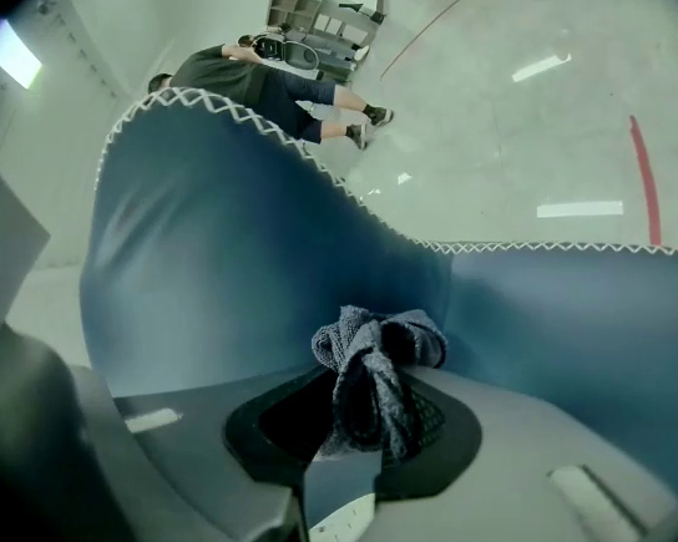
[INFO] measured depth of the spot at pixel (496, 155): 401 mm
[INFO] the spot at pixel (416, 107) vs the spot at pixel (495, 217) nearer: the spot at pixel (495, 217)
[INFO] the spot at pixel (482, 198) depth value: 461 mm
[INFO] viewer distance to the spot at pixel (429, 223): 677 mm
